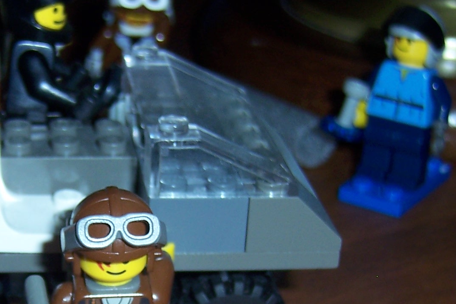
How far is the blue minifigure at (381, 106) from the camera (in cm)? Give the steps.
Edge pixels: (401, 6), (401, 216)
Actual span ~ 5.0 cm
Span in pixels = 216 - 6 = 210 px
Focal length ~ 1130 px
Depth = focal length * actual span / span in pixels = 1130 * 5.0 / 210 = 26.9 cm
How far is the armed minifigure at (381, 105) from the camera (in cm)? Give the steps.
Edge pixels: (397, 8), (397, 217)
Actual span ~ 5.0 cm
Span in pixels = 217 - 8 = 209 px
Depth = focal length * actual span / span in pixels = 1130 * 5.0 / 209 = 27.0 cm
